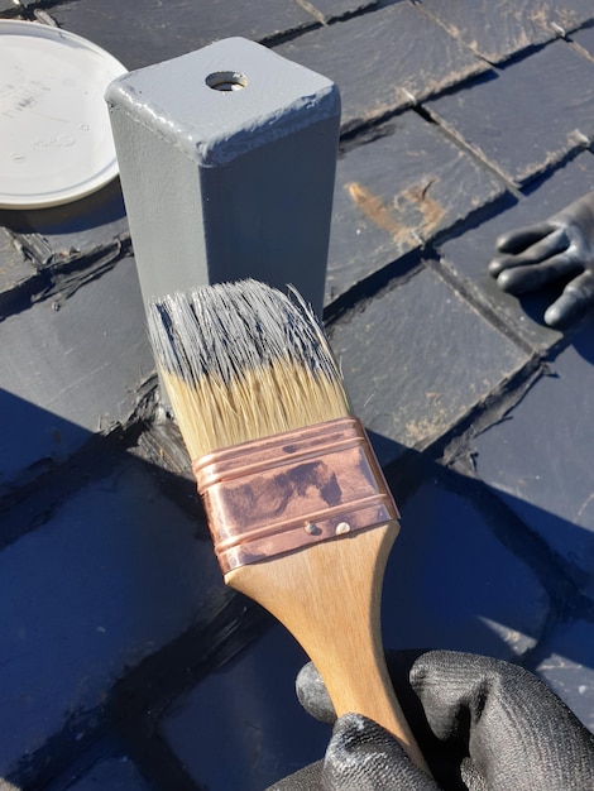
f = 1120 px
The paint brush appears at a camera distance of 389 millimeters.
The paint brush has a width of 61 millimeters.
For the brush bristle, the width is 68 millimeters.
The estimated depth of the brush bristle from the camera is 412 millimeters.
